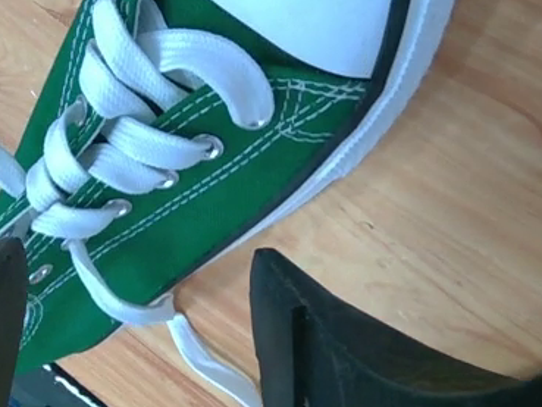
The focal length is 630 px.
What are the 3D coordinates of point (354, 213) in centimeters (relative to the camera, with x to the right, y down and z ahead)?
(2.6, 0.3, 21.1)

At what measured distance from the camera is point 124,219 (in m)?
0.187

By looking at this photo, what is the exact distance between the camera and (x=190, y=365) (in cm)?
27.3

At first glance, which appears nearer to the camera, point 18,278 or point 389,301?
point 18,278

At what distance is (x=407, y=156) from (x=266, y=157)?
0.148ft

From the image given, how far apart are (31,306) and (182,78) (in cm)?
10.6

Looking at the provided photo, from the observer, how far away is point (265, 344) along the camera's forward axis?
0.127 m

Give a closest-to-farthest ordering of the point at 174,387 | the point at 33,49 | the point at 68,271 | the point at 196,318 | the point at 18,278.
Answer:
the point at 18,278
the point at 68,271
the point at 33,49
the point at 196,318
the point at 174,387

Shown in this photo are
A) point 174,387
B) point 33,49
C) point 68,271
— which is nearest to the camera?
point 68,271

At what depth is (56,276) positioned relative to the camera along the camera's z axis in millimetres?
204

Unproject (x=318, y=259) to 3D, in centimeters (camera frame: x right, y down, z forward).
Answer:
(1.5, 1.9, 22.6)

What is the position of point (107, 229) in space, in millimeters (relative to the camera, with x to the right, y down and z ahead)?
(-51, 8, 190)

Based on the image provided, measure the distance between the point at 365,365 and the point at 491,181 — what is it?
0.402 ft

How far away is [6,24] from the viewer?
0.236 m

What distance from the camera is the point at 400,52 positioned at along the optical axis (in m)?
0.148

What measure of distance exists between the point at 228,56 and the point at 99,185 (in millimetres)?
53

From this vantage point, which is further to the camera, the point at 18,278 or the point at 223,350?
the point at 223,350

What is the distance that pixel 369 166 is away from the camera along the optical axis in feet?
0.655

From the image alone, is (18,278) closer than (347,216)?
Yes

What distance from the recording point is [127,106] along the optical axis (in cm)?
15.9

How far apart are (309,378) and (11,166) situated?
0.425ft

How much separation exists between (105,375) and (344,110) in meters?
0.227

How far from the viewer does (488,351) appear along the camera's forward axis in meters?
0.215
